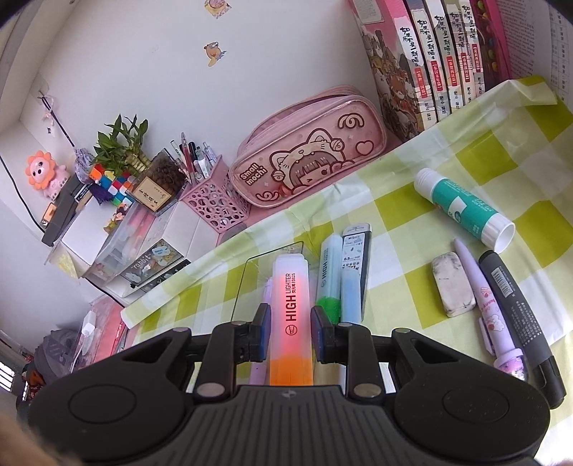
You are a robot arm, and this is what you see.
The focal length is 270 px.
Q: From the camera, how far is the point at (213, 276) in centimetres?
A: 39.3
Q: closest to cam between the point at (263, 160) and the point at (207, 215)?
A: point at (263, 160)
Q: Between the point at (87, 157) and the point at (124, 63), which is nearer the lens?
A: point at (124, 63)
